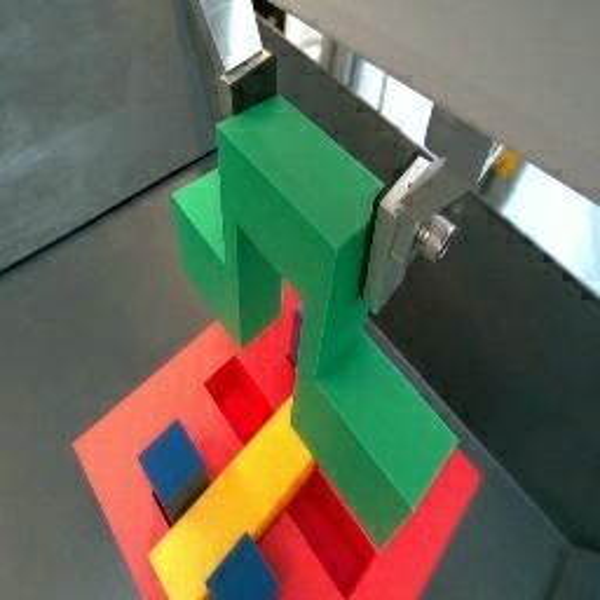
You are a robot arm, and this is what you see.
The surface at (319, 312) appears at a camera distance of 124 mm.
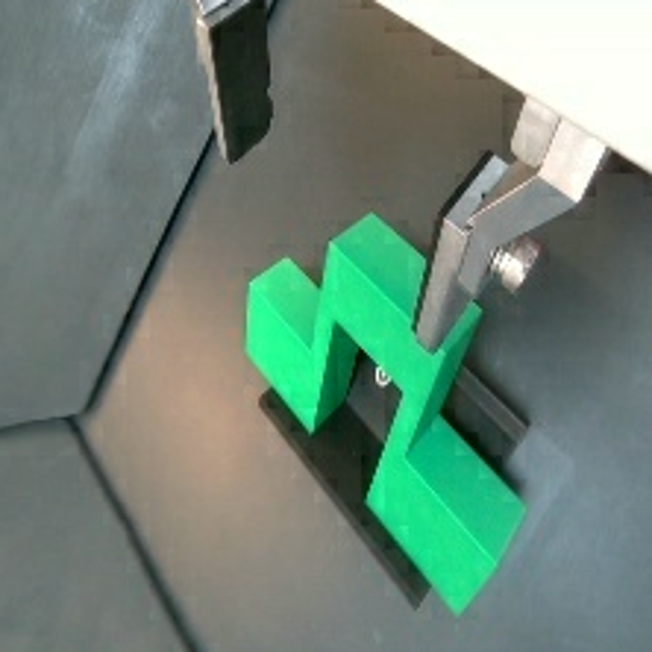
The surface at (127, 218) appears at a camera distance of 347 mm.
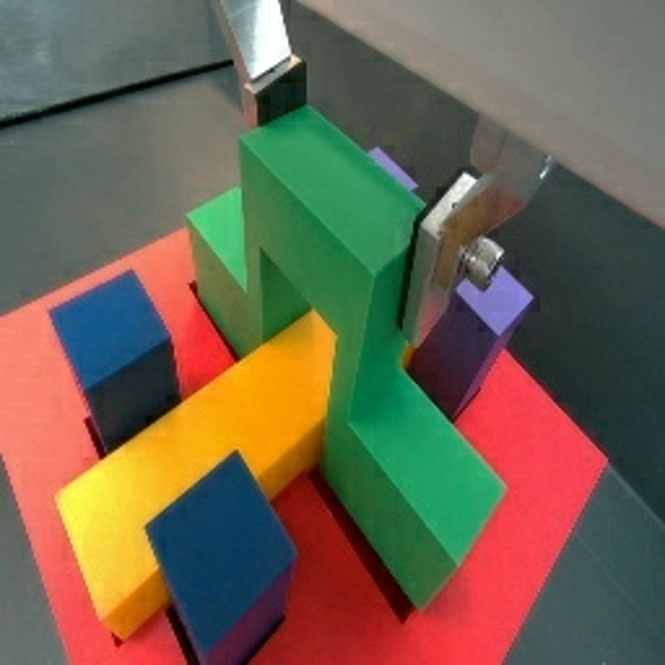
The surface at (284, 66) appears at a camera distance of 133 mm.
